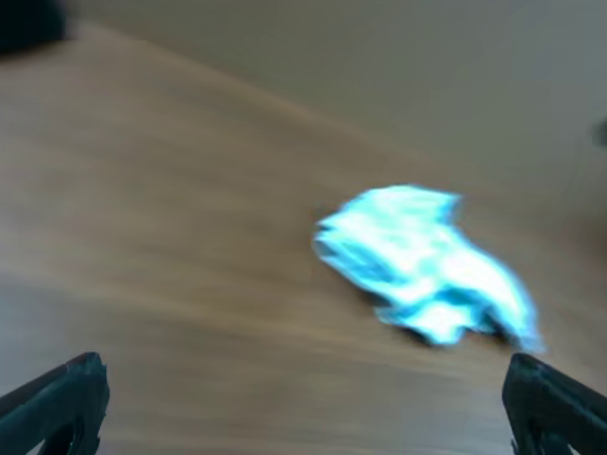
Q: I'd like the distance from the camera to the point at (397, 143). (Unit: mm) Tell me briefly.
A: Depth: 604 mm.
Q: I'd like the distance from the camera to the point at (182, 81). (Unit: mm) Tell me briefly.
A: Depth: 468 mm.
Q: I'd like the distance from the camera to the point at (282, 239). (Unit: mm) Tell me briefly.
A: Depth: 340 mm.
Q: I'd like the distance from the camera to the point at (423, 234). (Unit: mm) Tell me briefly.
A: Depth: 358 mm.
